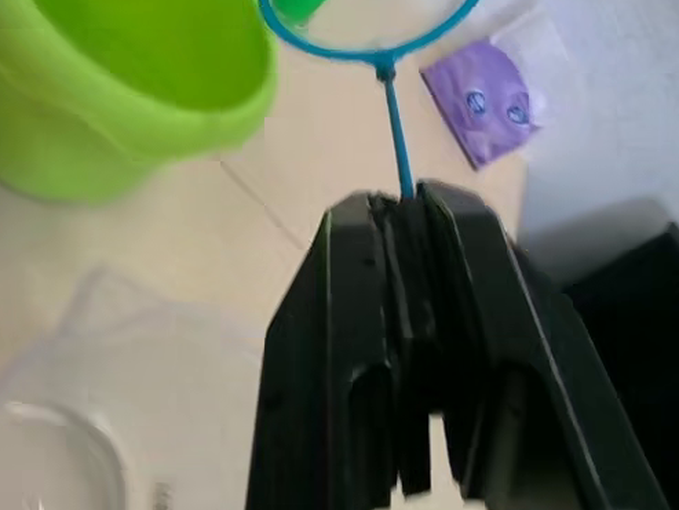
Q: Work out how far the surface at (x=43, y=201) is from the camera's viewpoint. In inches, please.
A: 8.9 in
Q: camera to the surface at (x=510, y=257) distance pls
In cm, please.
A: 6.6 cm
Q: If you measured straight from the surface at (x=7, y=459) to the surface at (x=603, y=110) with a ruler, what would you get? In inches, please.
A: 28.4 in
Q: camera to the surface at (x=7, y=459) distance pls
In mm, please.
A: 190 mm
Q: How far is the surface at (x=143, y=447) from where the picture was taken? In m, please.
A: 0.224 m
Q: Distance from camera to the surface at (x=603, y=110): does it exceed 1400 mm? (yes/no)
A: no
